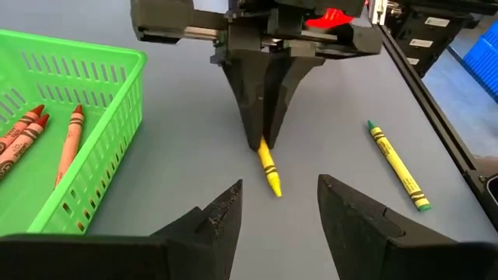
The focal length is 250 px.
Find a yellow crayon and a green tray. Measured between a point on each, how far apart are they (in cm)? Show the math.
Yellow crayon: at (263, 151), depth ≈ 19.4 cm
Green tray: at (61, 73), depth ≈ 18.3 cm
Difference across the image ≈ 16.0 cm
Depth difference = 19.4 - 18.3 = 1.1 cm
Total distance = √(difference across the image² + depth difference²) = √(16.0² + 1.1²) = 16.0 cm
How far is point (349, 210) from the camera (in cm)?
7.3
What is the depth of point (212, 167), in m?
0.193
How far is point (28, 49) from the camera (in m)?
0.172
